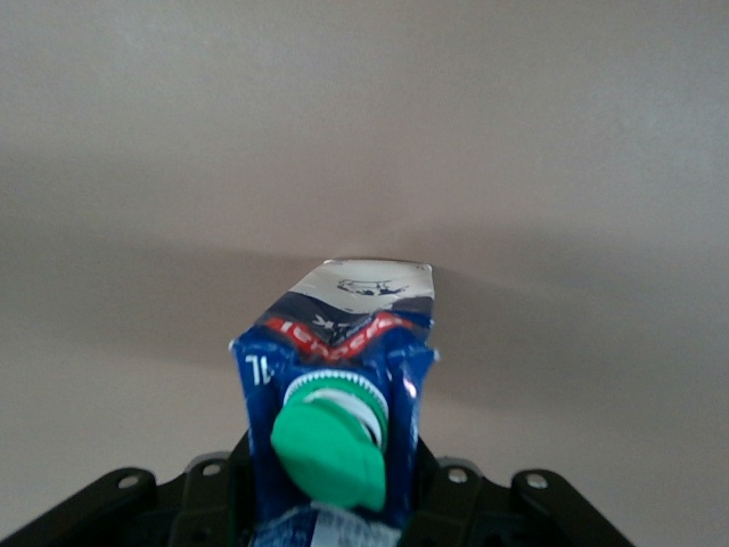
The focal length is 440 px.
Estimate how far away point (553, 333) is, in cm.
31.2
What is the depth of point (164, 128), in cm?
28.2
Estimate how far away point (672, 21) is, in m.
0.254
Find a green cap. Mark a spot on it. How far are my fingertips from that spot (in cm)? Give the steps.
Where the fingertips would meet: at (338, 435), depth ~ 16.4 cm
Green cap: at (330, 426), depth ~ 10.6 cm
Ahead = object depth - fingertip depth = 10.6 - 16.4 = -5.8 cm
Right of the fingertips ~ 0.2 cm
Down from the fingertips ~ -2.3 cm
Distance = sqrt(ahead**2 + right**2 + down**2) = sqrt((-5.8)**2 + 0.2**2 + (-2.3)**2) = 6.2 cm
